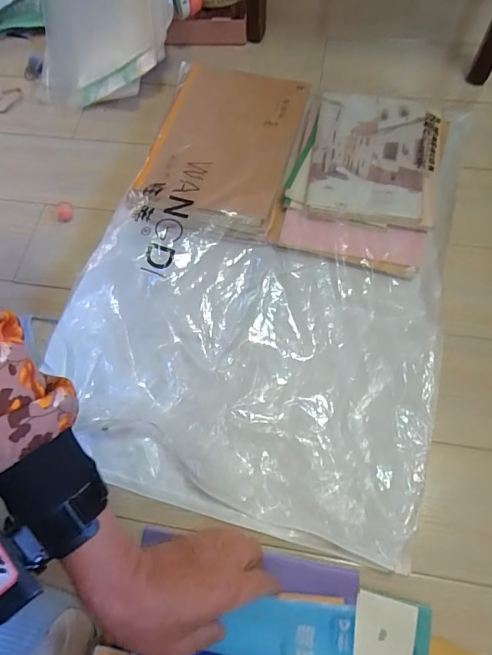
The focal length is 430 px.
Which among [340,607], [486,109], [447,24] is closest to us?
[340,607]

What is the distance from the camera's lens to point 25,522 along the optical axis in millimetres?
298

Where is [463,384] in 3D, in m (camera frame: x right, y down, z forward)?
(0.247, 0.065, 0.492)

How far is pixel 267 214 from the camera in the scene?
1.803 feet

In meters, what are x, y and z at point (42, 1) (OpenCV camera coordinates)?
(-0.368, -0.590, 0.783)

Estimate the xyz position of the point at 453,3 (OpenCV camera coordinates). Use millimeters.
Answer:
(461, -722, 966)

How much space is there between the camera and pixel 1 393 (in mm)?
278

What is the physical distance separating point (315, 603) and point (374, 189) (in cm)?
46.9

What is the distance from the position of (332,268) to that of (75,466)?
1.236 feet

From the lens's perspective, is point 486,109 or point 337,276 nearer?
point 337,276

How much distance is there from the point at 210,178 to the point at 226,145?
0.209 feet

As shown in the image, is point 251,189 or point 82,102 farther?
point 82,102

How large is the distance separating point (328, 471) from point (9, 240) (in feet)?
1.713

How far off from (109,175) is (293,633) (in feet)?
1.999

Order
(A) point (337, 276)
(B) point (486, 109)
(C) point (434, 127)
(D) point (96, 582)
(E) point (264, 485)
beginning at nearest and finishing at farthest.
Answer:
1. (D) point (96, 582)
2. (E) point (264, 485)
3. (A) point (337, 276)
4. (C) point (434, 127)
5. (B) point (486, 109)

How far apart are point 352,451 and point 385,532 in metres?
0.081

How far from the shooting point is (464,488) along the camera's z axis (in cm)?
45.5

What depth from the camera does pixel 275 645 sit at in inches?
14.62

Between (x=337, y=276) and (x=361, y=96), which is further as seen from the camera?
(x=361, y=96)

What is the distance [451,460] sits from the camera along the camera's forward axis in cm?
46.5

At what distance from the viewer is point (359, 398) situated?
482mm

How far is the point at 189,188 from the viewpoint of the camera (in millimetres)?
553

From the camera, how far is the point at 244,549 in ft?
1.187
